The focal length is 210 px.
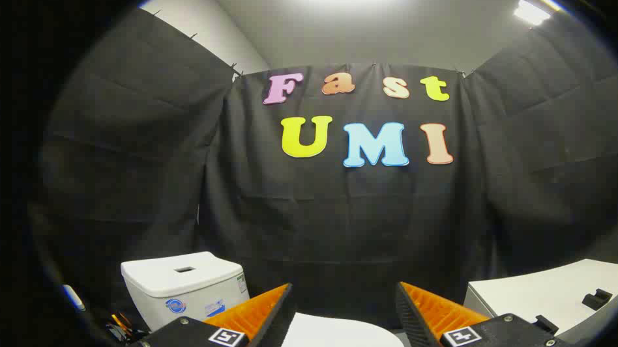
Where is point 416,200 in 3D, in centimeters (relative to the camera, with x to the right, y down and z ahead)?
(54.9, 15.4, 98.6)

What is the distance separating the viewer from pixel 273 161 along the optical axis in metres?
1.176

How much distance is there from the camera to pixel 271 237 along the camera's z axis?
1087mm

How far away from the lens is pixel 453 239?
892 millimetres

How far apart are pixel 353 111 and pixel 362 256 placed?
91.8 centimetres

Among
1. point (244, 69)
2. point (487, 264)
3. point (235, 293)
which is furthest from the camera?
point (244, 69)

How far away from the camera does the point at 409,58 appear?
1.530m

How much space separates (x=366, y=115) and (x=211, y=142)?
0.974 metres

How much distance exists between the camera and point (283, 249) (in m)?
1.062

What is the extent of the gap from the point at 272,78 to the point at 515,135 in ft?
4.997

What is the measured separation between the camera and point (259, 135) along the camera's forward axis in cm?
121.7

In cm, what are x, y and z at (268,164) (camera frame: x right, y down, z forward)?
(-22.7, -6.1, 117.3)

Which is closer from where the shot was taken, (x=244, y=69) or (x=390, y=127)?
(x=390, y=127)

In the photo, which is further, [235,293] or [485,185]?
[485,185]

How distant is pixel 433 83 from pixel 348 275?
4.797ft

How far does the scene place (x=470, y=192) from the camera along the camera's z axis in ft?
2.937

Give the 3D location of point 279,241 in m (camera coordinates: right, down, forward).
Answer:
(-0.166, 0.407, 1.075)

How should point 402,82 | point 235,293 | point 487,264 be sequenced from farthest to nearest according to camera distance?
1. point 402,82
2. point 487,264
3. point 235,293

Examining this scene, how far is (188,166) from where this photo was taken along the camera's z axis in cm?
113.3

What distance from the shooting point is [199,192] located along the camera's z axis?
120.0 cm

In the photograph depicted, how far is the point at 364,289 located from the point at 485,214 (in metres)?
0.812

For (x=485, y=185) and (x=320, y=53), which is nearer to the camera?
(x=485, y=185)

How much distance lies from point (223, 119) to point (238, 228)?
2.616 ft
